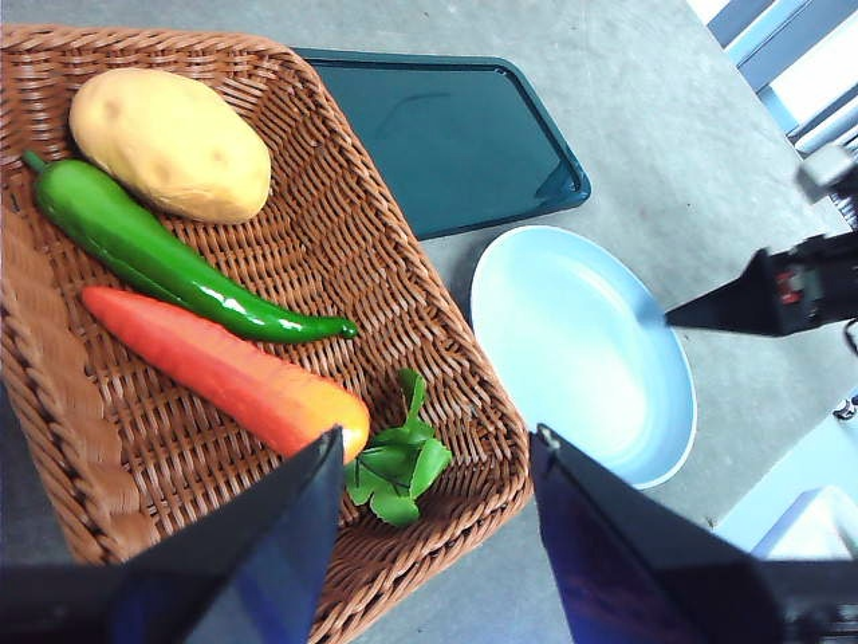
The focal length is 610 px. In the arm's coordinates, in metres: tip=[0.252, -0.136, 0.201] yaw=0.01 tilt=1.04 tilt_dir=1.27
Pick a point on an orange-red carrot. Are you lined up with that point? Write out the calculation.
Orange-red carrot: at (284, 403)
Going straight down, the gripper lands at: (235, 616)
Gap right in the image ≈ -0.005 m (as if seen from straight overhead; perspective puts the point's pixel right of the landing spot)
Gap up in the image ≈ 0.077 m
Image right, in the arm's axes = (cos(yaw), sin(yaw)) = (cos(0.01), sin(0.01)) = (1.000, 0.010)
Image up, in the arm's axes = (-sin(yaw), cos(yaw)) = (-0.010, 1.000)
Move = gap right × image right + gap up × image up = -0.005 × (1.000, 0.010) + 0.077 × (-0.010, 1.000) = (-0.006, 0.077) m
New position = tip + move = (0.252, -0.136) + (-0.006, 0.077) = (0.246, -0.059) m
Distance to move = √((-0.006)² + 0.077²) = 0.077 m
Lined up (within 0.02 m)? 0.077 ≥ 0.02, so no
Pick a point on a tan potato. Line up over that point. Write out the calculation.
Tan potato: at (156, 128)
Going straight down, the gripper lands at: (235, 616)
Gap right in the image ≈ -0.087 m
Gap up in the image ≈ 0.190 m
Image right, in the arm's axes = (cos(yaw), sin(yaw)) = (cos(0.01), sin(0.01)) = (1.000, 0.010)
Image up, in the arm's axes = (-sin(yaw), cos(yaw)) = (-0.010, 1.000)
Move = gap right × image right + gap up × image up = -0.087 × (1.000, 0.010) + 0.190 × (-0.010, 1.000) = (-0.089, 0.189) m
New position = tip + move = (0.252, -0.136) + (-0.089, 0.189) = (0.163, 0.053) m
Distance to move = √((-0.089)² + 0.189²) = 0.209 m
Lined up already (within 0.02 m)? 0.209 ≥ 0.02, so no
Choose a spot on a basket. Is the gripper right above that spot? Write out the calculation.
Basket: at (136, 456)
Going straight down, the gripper lands at: (235, 616)
Gap right in the image ≈ -0.055 m
Gap up in the image ≈ 0.058 m
Image right, in the arm's axes = (cos(yaw), sin(yaw)) = (cos(0.01), sin(0.01)) = (1.000, 0.010)
Image up, in the arm's axes = (-sin(yaw), cos(yaw)) = (-0.010, 1.000)
Move = gap right × image right + gap up × image up = -0.055 × (1.000, 0.010) + 0.058 × (-0.010, 1.000) = (-0.056, 0.057) m
New position = tip + move = (0.252, -0.136) + (-0.056, 0.057) = (0.196, -0.079) m
Distance to move = √((-0.056)² + 0.057²) = 0.080 m
Lined up (within 0.02 m)? 0.080 ≥ 0.02, so no
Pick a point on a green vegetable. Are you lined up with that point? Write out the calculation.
Green vegetable: at (78, 197)
Going straight down, the gripper lands at: (235, 616)
Gap right in the image ≈ -0.109 m
Gap up in the image ≈ 0.160 m
Image right, in the arm's axes = (cos(yaw), sin(yaw)) = (cos(0.01), sin(0.01)) = (1.000, 0.010)
Image up, in the arm's axes = (-sin(yaw), cos(yaw)) = (-0.010, 1.000)
Move = gap right × image right + gap up × image up = -0.109 × (1.000, 0.010) + 0.160 × (-0.010, 1.000) = (-0.111, 0.159) m
New position = tip + move = (0.252, -0.136) + (-0.111, 0.159) = (0.141, 0.023) m
Distance to move = √((-0.111)² + 0.159²) = 0.194 m
Lined up (within 0.02 m)? 0.194 ≥ 0.02, so no
